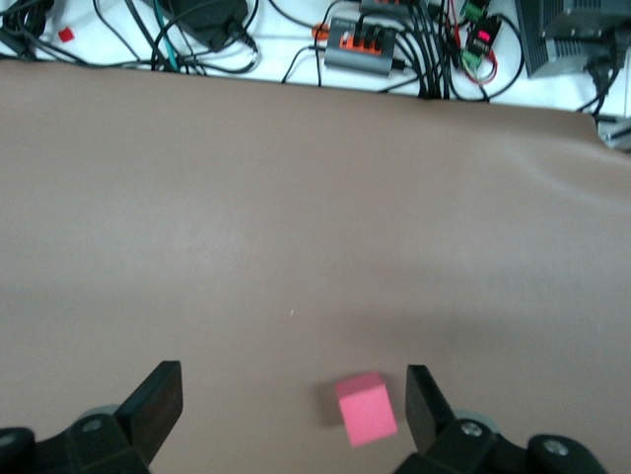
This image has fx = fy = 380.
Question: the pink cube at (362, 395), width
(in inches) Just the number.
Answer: 2.4

